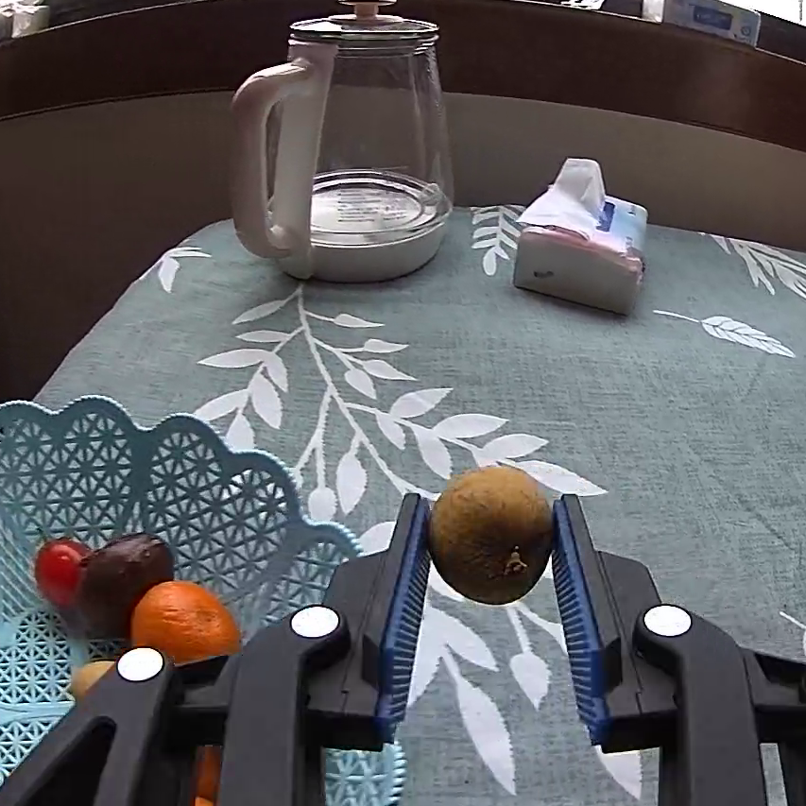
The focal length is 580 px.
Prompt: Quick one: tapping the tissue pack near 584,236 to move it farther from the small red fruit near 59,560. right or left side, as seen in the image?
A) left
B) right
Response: A

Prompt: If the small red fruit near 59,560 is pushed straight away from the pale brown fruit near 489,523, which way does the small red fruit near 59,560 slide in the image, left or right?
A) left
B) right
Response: A

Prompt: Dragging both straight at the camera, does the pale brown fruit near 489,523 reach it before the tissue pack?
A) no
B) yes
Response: B

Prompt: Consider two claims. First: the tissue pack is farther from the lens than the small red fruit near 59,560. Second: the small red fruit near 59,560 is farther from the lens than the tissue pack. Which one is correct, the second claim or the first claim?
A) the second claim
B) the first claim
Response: B

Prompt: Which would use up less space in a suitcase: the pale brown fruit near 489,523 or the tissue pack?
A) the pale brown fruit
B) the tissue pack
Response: A

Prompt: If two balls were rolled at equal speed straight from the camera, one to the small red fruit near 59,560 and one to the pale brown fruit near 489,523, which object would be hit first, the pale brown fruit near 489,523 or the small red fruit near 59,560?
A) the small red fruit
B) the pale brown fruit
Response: B

